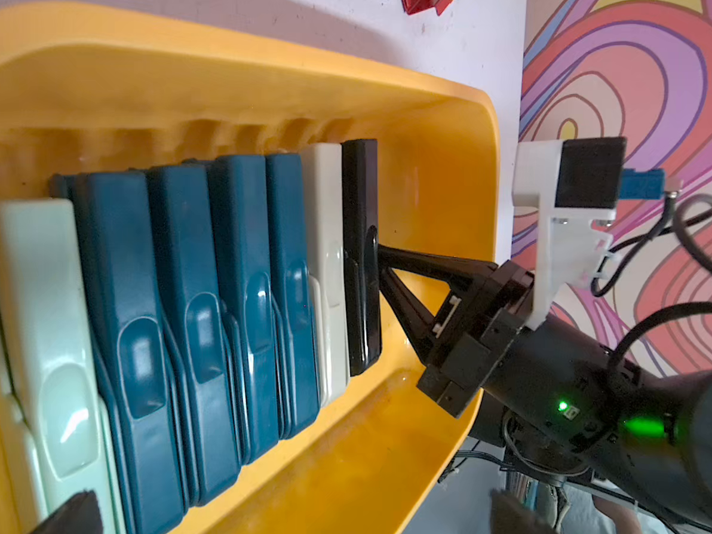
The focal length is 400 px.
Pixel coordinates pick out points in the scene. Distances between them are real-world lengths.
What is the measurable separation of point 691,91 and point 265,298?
645 millimetres

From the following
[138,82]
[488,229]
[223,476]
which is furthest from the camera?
[488,229]

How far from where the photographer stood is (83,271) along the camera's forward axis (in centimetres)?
12.1

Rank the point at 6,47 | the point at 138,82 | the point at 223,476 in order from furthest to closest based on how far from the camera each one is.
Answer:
the point at 223,476, the point at 138,82, the point at 6,47

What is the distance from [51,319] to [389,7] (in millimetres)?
307

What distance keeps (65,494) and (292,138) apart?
191mm

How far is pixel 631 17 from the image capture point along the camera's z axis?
1.980ft

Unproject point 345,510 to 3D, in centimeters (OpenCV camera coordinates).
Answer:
(-0.8, 14.4, 24.8)

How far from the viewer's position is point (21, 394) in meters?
0.104

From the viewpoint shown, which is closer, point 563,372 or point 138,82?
point 138,82

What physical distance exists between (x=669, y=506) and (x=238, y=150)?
0.763 ft

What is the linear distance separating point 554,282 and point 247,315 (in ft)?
0.538

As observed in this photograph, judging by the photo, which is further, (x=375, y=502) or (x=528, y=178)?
(x=375, y=502)

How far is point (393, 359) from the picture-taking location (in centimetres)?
37.1

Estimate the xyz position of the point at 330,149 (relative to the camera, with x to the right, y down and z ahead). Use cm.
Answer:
(-1.5, -5.6, 20.9)

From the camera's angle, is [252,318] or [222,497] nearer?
[252,318]

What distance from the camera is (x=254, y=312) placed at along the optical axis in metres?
0.175

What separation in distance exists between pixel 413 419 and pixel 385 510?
8.9cm

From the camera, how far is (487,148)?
0.319 m

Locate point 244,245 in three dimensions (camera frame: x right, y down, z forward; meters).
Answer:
(-0.049, -0.009, 0.167)

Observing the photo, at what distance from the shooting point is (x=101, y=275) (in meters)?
0.120

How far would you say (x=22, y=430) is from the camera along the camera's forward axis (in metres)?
0.105

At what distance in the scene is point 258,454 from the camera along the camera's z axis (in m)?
0.187
